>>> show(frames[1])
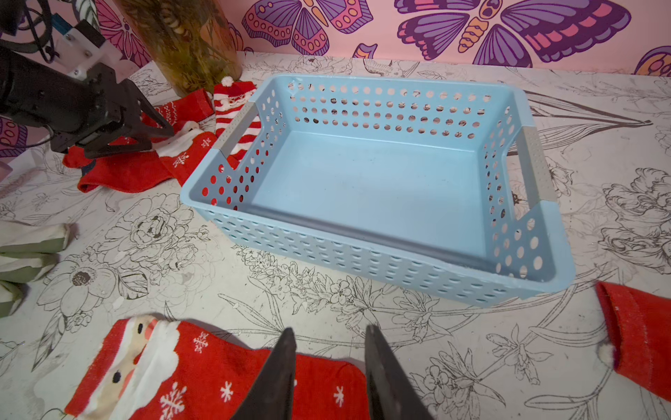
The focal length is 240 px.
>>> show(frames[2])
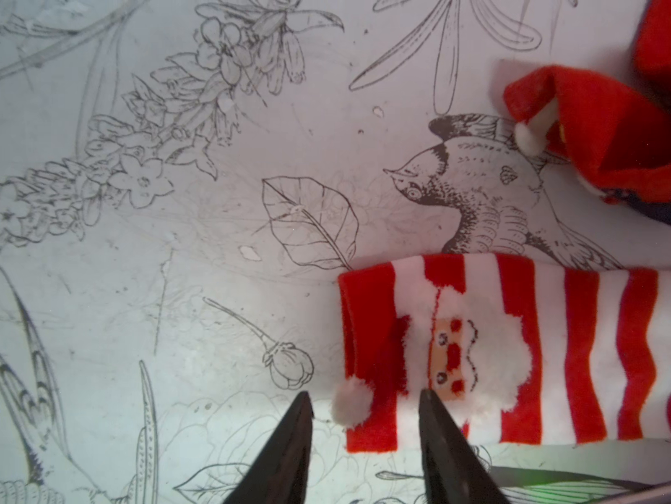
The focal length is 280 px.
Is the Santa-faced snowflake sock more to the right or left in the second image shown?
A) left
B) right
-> B
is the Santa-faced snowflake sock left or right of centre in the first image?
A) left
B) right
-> A
